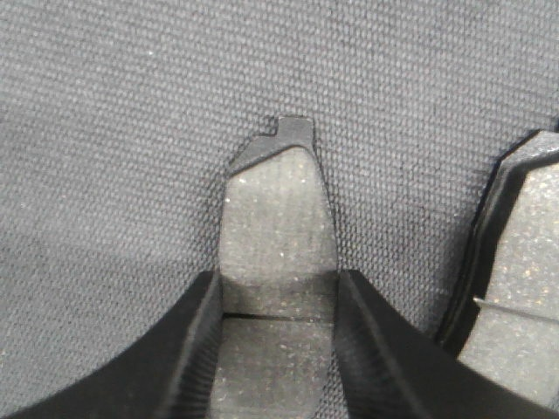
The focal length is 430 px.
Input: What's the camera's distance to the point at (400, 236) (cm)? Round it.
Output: ~14 cm
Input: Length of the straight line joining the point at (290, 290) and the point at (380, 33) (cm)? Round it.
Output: ~8 cm
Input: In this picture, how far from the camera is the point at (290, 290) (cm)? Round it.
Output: ~12 cm
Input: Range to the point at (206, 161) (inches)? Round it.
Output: ~5 in
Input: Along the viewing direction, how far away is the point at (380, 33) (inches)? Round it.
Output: ~5 in
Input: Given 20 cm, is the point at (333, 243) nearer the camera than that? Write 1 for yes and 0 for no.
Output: 1
